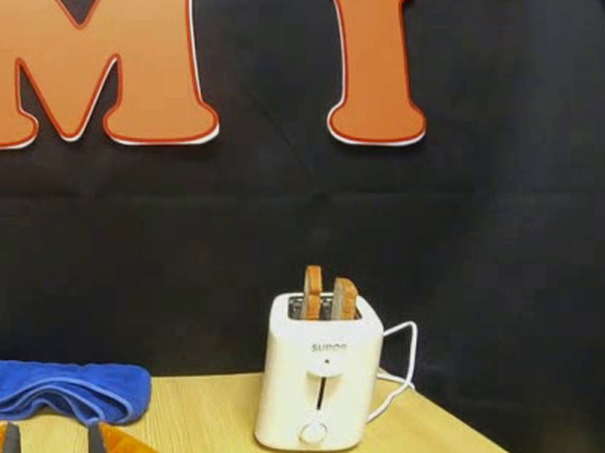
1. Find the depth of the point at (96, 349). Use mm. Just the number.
589
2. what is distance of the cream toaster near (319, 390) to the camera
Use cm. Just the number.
45.2
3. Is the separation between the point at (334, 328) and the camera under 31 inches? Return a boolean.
True
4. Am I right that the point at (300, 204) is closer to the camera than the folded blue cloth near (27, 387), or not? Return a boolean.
False
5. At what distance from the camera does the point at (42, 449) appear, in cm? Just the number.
39.6
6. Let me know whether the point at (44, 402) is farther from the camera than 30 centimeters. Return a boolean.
True
